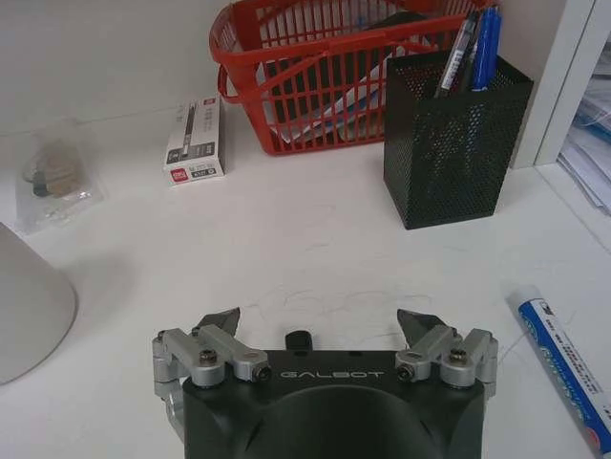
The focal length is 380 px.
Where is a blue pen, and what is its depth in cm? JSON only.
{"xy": [563, 368], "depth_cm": 19.8}
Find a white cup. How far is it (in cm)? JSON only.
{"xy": [29, 297], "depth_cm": 24.5}
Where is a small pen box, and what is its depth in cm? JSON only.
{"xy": [196, 139], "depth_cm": 40.5}
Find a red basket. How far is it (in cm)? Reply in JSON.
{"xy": [315, 76], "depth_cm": 32.5}
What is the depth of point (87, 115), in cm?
52.0
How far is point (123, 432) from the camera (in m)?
0.218
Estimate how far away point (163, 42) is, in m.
0.460
